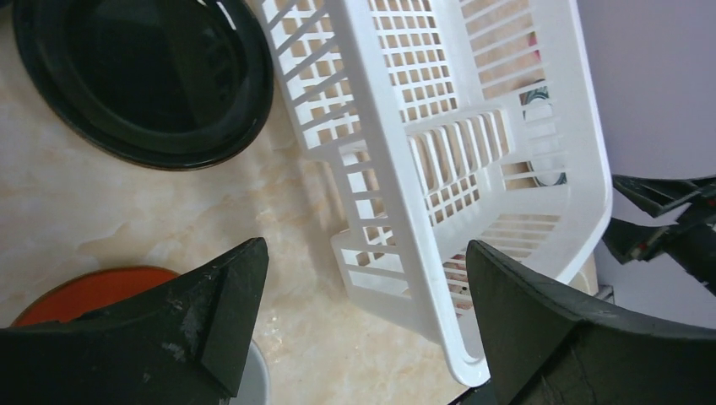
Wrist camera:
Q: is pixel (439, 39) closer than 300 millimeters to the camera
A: Nope.
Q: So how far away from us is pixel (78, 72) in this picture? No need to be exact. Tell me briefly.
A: 212 millimeters from the camera.
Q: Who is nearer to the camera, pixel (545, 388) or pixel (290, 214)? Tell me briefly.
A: pixel (545, 388)
